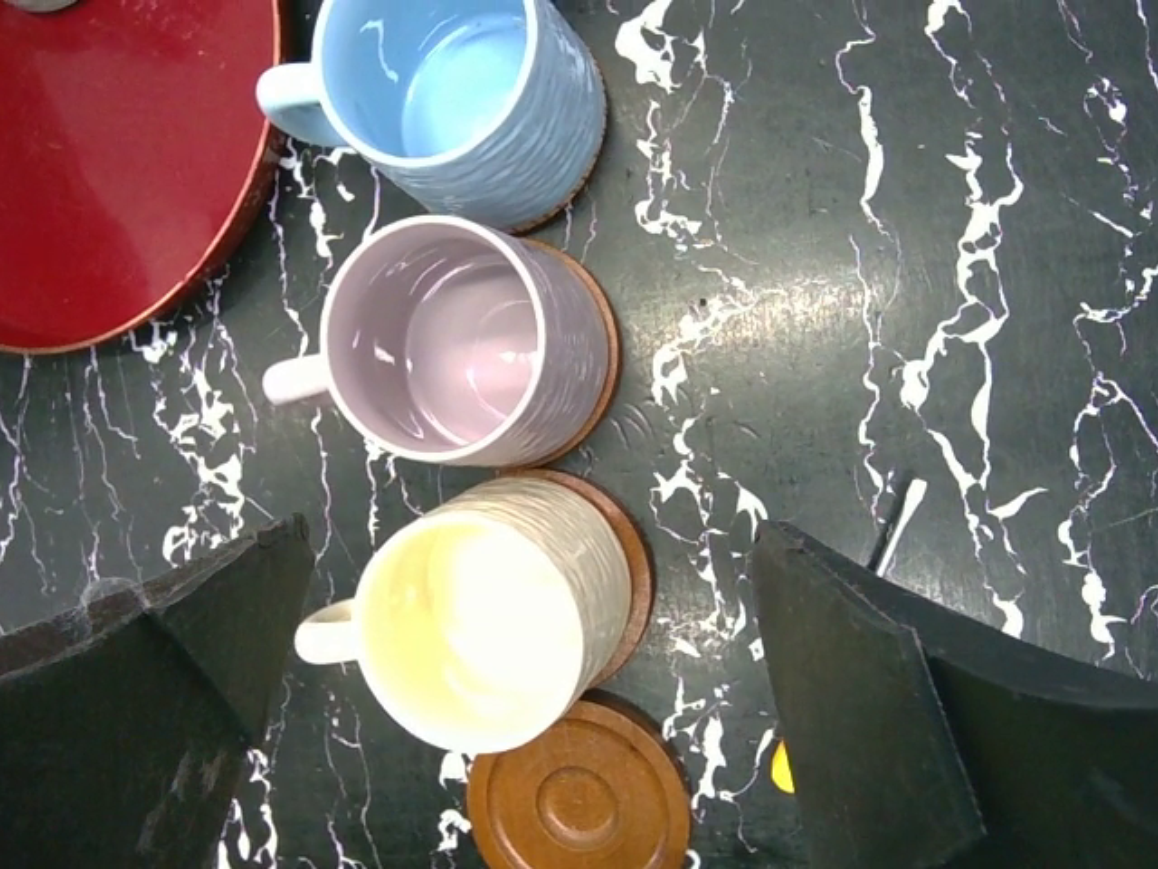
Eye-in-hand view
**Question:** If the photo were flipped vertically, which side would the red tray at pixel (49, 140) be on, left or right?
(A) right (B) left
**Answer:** B

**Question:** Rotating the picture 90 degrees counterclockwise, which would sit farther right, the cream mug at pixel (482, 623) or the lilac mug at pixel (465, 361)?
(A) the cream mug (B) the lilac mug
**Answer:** A

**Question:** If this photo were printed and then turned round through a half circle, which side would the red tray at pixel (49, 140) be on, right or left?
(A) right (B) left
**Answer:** A

